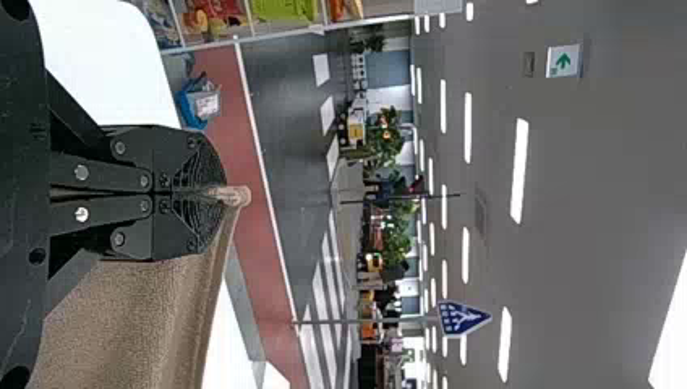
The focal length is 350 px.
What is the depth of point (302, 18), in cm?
126.9
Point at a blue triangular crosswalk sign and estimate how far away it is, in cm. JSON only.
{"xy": [464, 320], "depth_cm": 340.7}
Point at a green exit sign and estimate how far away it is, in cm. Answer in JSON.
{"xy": [563, 60], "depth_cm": 269.0}
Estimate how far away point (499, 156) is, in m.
4.94
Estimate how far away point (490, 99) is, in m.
5.11
